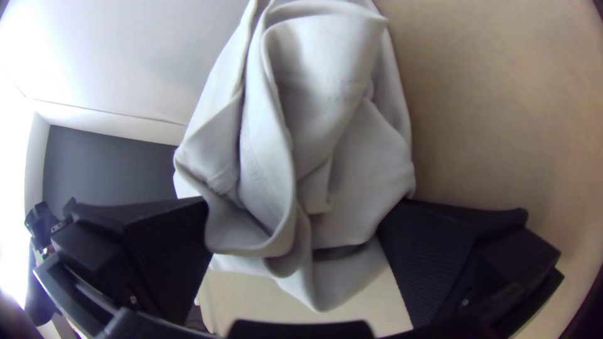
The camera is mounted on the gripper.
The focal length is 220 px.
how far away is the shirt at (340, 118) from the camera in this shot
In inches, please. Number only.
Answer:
2.8
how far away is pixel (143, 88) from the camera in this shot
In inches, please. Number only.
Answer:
24.6
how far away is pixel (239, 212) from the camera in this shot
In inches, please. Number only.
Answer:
3.4
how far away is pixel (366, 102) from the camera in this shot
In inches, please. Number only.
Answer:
3.1
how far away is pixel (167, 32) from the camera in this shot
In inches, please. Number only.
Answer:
15.5
